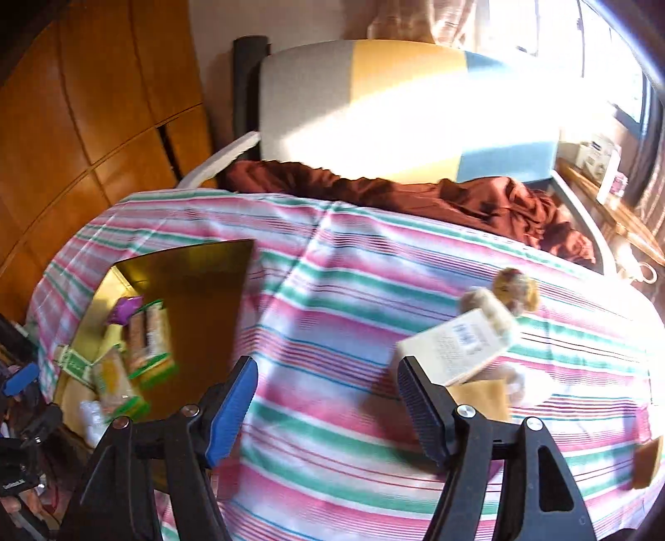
Which one's nearer, the blurred round snack at (515, 287) or the cream box at (453, 347)?
The cream box is closest.

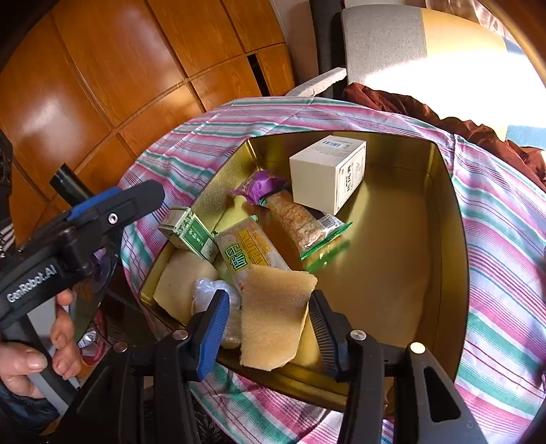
Which one's nearer, point (272, 325) or point (105, 148)?
Point (272, 325) is closest.

